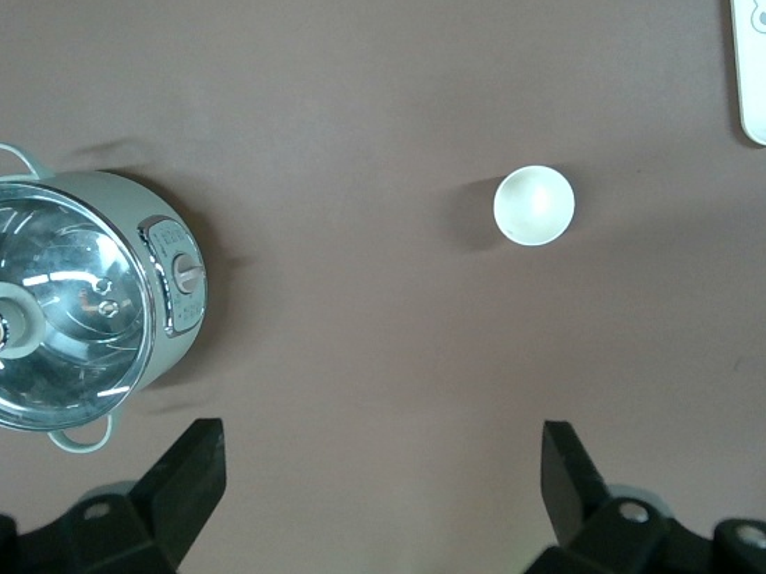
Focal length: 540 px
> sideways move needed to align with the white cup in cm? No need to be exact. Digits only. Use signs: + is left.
-13
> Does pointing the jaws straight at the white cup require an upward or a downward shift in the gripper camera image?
up
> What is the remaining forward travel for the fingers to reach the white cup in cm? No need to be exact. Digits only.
41
